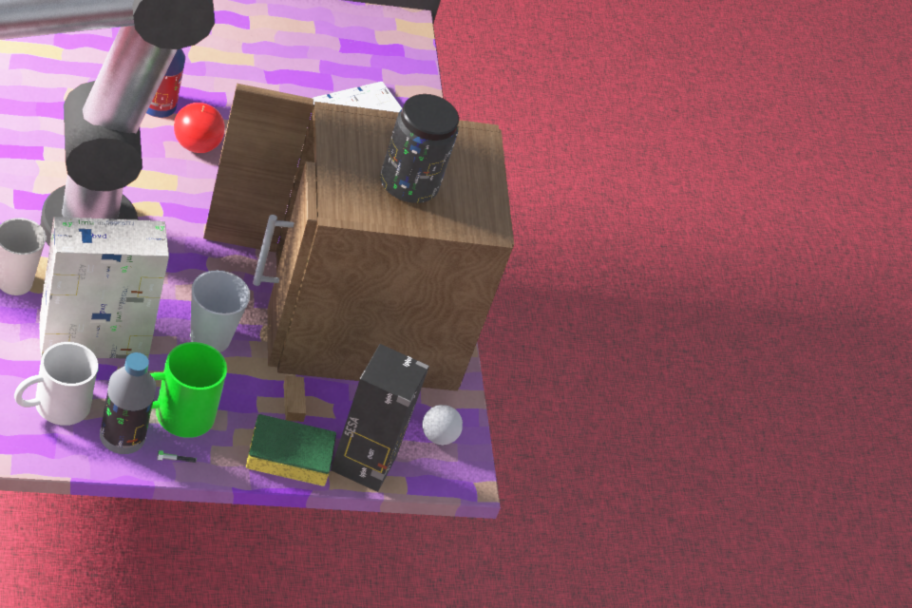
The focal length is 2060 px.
From where the picture was taken, the box @ (379, 417) is about two hundred seventy-six centimetres away.
From the lens, the cup @ (19, 254) is about two hundred eighty-six centimetres away.
The mug @ (190, 389) sits two hundred seventy-seven centimetres from the camera.
The camera sees the spot at (825, 552) at a depth of three hundred ninety-two centimetres.
